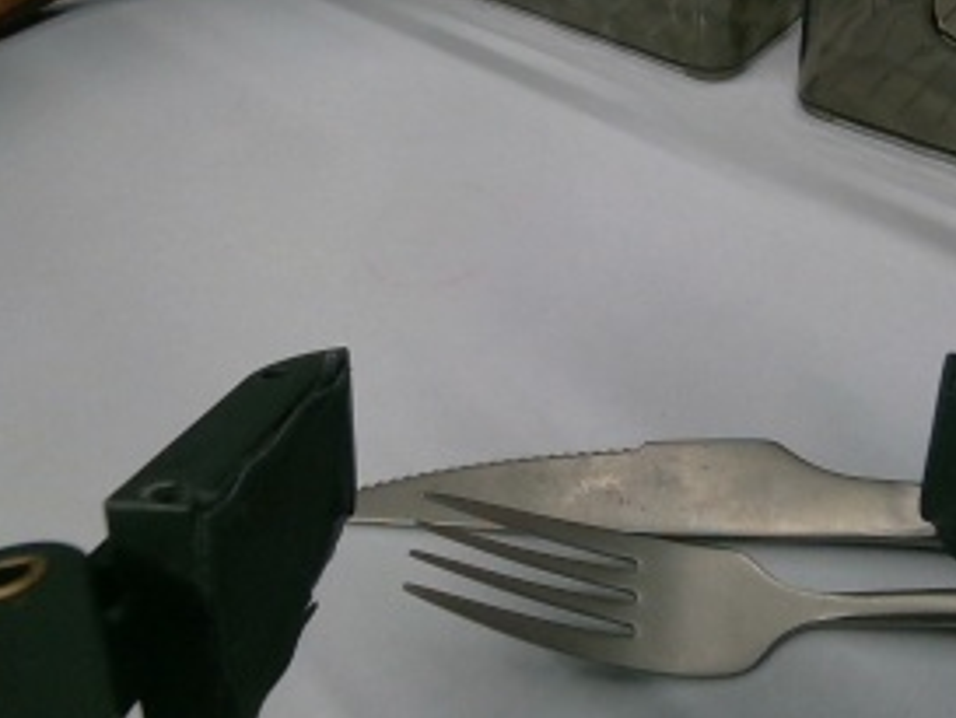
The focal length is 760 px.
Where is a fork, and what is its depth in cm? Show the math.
Location: (695, 611)
Edges: (695, 673), (718, 549)
Size in the image = sqrt((718 - 695)**2 + (673 - 549)**2) = 126 px
Physical size ~ 2.1 cm
Depth = focal length * physical size / size in the image = 760 * 2.1 / 126 = 12.7 cm
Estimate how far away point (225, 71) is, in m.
0.28
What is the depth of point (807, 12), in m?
0.20
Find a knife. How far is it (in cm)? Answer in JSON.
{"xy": [737, 488], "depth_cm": 14.3}
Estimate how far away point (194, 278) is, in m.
0.21
